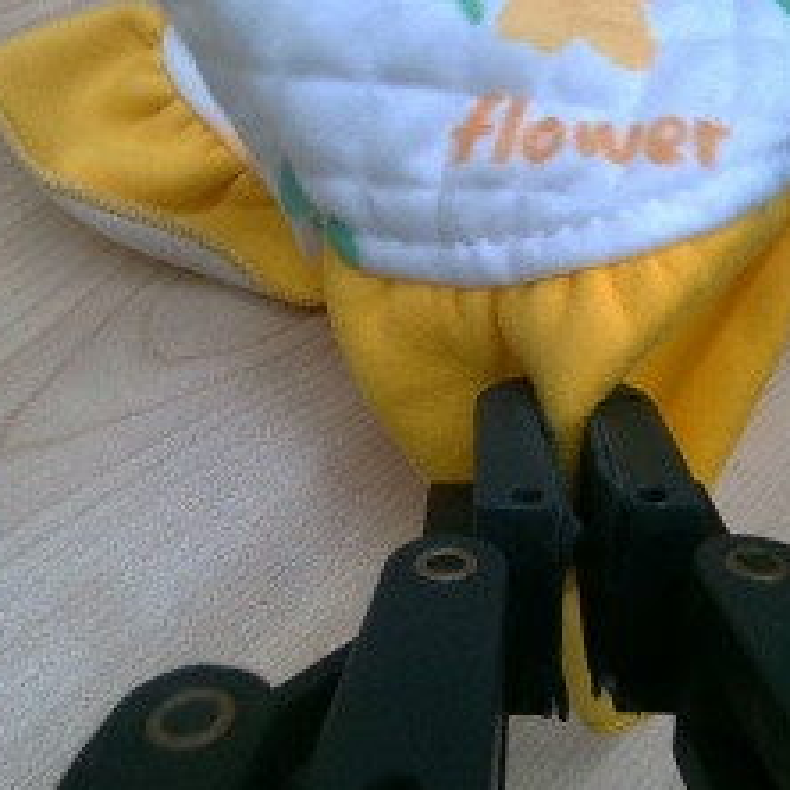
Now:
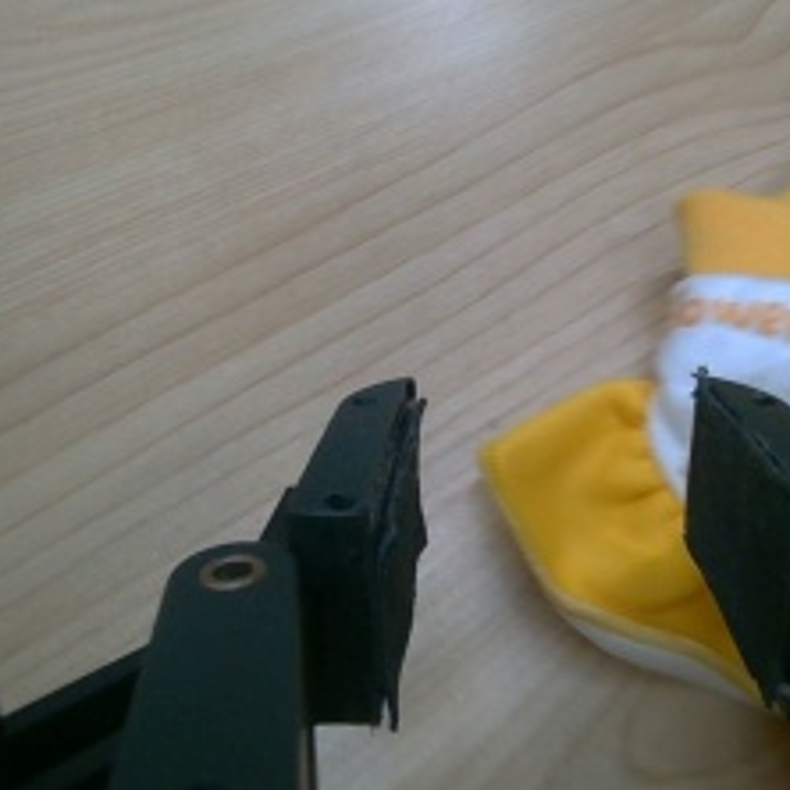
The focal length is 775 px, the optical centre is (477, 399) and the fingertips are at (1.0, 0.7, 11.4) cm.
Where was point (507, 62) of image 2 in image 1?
out of view
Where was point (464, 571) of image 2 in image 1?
out of view
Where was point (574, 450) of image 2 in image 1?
[86, 67]
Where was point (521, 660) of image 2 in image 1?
[37, 266]
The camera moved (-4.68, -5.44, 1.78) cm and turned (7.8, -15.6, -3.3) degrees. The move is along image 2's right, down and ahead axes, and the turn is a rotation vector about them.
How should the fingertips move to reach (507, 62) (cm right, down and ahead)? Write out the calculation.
In image 1: out of view, so can't triangulate
Depth ≈ 21.0 cm
Right of the camera = (x - centre x) * depth / focal length = (507 - 477) * 21.0 / 775 = 0.8 cm
Down from the camera = (y - centre y) * depth / focal length = (62 - 399) * 21.0 / 775 = -9.1 cm
Offset = (right, down, depth) - fingertips = (0.8, -9.1, 21.0) - (1.0, 0.7, 11.4) = (-0.2, -9.8, 9.6) cm
Between the fingers? no
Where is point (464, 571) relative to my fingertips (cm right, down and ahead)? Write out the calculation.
In image 1: out of view, so can't triangulate
Depth ≈ 14.7 cm
Right of the camera = (x - centre x) * depth / focal length = (464 - 477) * 14.7 / 775 = -0.2 cm
Down from the camera = (y - centre y) * depth / focal length = (571 - 399) * 14.7 / 775 = 3.3 cm
Offset = (right, down, depth) - fingertips = (-0.2, 3.3, 14.7) - (1.0, 0.7, 11.4) = (-1.2, 2.6, 3.3) cm
Between the fingers? no
